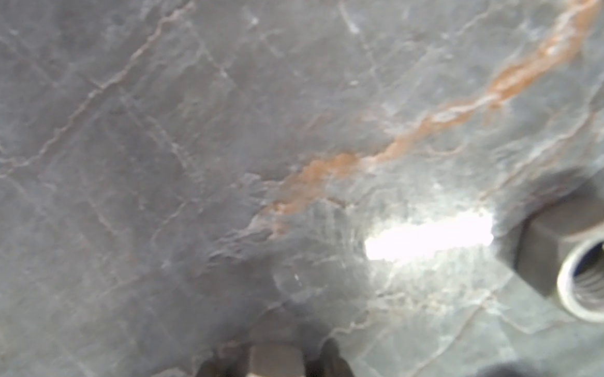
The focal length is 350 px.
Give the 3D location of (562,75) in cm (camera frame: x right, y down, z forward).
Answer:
(5.6, -2.3, 8.1)

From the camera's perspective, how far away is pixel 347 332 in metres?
0.096

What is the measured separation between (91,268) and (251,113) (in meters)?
0.055

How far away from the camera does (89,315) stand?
0.087 metres

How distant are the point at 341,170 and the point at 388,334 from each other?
46mm

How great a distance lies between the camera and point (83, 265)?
0.083m

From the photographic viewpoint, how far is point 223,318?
0.300ft

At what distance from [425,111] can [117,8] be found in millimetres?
69

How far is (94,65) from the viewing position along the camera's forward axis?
0.228 ft

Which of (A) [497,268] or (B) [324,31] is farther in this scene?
(A) [497,268]

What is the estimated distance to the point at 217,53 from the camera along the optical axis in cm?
7.2

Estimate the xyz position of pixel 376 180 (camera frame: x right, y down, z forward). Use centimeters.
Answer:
(1.7, -0.2, 8.4)

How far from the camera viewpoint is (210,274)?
87mm

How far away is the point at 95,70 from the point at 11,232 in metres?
0.044

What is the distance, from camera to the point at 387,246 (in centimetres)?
9.0

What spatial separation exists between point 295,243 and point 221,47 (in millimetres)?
46

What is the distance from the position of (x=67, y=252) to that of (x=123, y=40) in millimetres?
50

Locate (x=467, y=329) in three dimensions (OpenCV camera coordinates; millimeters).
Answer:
(44, 35, 100)

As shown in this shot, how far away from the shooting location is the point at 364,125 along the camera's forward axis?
80 mm

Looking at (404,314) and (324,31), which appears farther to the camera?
(404,314)
